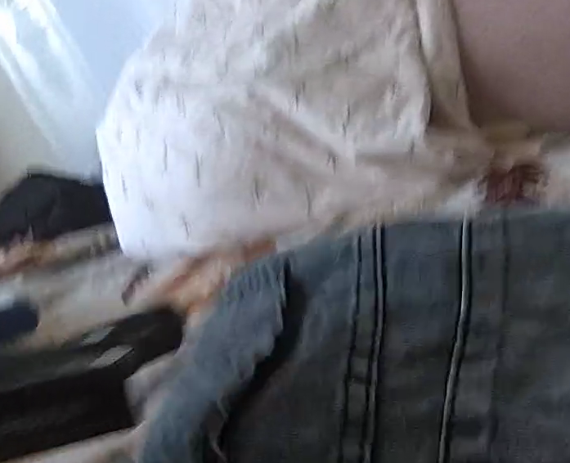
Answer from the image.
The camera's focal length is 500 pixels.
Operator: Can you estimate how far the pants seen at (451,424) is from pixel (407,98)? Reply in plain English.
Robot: approx 29.9 centimetres
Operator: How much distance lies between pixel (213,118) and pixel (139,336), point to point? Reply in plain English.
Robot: Looks like 31.8 centimetres.
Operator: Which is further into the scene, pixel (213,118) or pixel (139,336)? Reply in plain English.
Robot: Pixel (213,118) is farther.
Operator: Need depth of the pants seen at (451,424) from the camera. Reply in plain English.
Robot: Close to 14.0 centimetres.
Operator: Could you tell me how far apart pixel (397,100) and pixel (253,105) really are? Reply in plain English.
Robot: About 11.8 centimetres, straight-line.
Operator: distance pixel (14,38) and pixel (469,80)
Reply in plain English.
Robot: Around 94.9 centimetres.
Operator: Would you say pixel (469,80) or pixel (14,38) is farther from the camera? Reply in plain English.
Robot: Pixel (14,38) is deeper.
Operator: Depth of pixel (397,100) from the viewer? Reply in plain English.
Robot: Maybe 38.6 centimetres.
